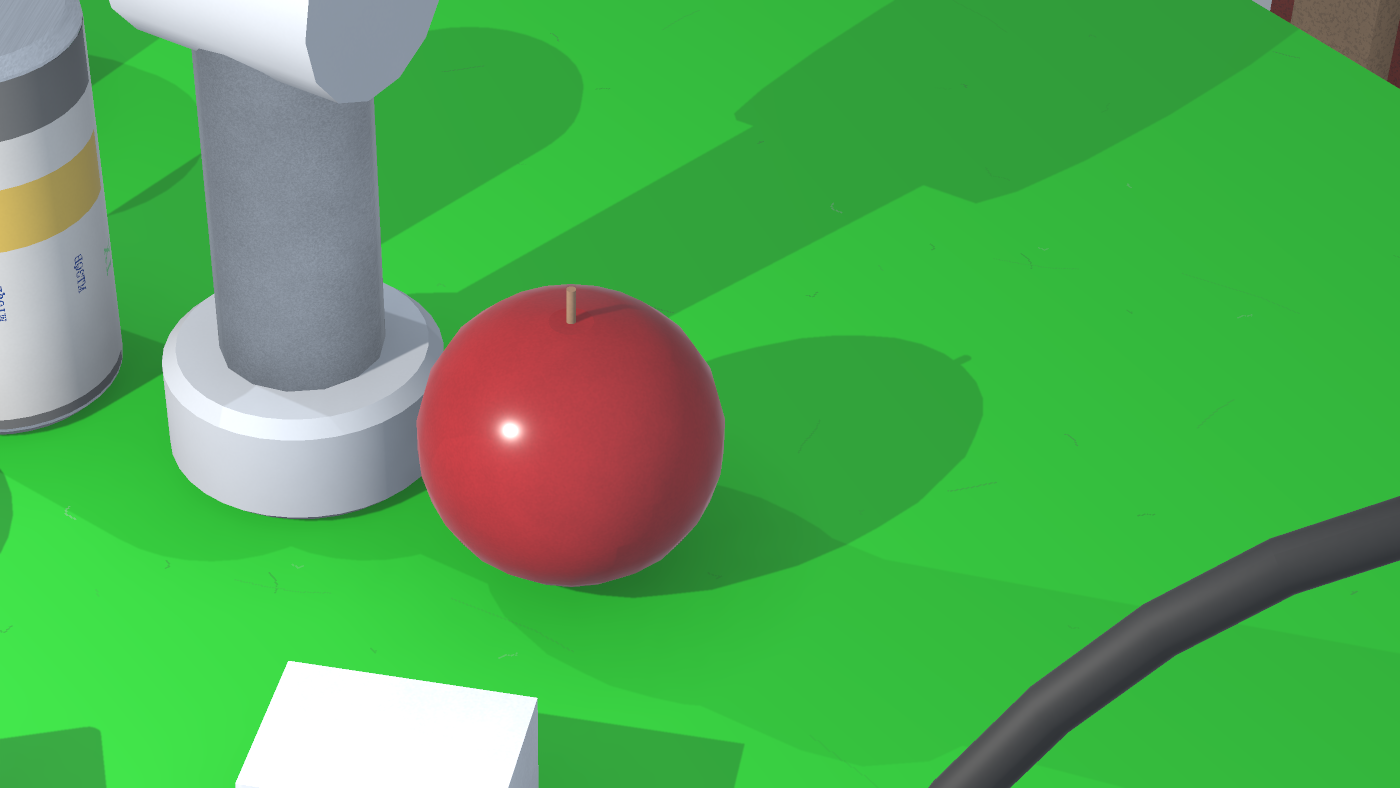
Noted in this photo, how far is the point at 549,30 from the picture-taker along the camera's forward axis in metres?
0.999

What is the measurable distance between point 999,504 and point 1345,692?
0.111 m

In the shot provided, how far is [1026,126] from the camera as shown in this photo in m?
0.959

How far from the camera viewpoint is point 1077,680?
366 mm

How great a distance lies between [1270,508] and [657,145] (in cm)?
24.9

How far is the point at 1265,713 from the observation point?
0.741 meters

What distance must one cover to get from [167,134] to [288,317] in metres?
0.199

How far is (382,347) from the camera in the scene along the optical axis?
2.610 ft

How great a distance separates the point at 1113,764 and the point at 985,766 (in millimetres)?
361

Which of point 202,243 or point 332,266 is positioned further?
point 202,243

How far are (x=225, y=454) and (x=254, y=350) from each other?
0.030 meters

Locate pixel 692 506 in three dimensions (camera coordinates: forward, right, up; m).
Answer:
(0.747, -0.002, -0.029)

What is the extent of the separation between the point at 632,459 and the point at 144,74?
321 mm

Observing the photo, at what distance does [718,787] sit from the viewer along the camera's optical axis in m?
0.715

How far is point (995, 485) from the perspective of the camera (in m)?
0.811

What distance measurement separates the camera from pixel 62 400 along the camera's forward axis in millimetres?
813

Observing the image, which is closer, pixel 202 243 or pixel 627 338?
pixel 627 338

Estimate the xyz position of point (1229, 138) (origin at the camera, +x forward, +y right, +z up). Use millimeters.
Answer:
(957, 176, 85)

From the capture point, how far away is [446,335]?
859 millimetres

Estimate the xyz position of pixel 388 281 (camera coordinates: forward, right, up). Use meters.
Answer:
(0.880, -0.095, 0.034)
